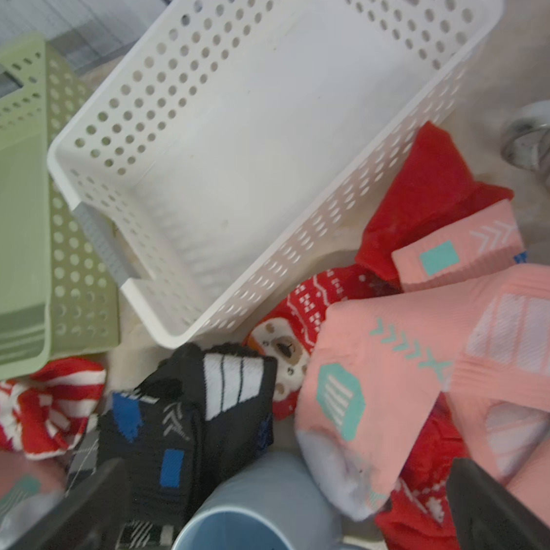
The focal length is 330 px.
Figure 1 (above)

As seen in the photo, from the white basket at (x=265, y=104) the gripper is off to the right.
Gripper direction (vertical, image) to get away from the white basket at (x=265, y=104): down.
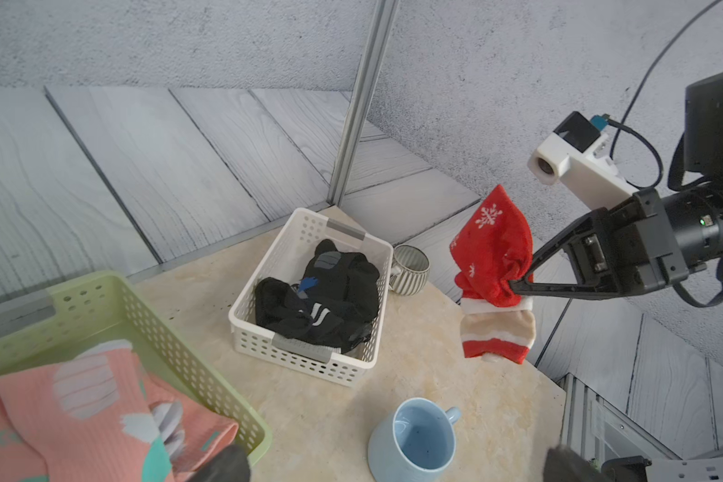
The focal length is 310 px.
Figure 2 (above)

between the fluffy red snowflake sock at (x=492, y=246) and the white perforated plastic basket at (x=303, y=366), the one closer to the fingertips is the fluffy red snowflake sock.
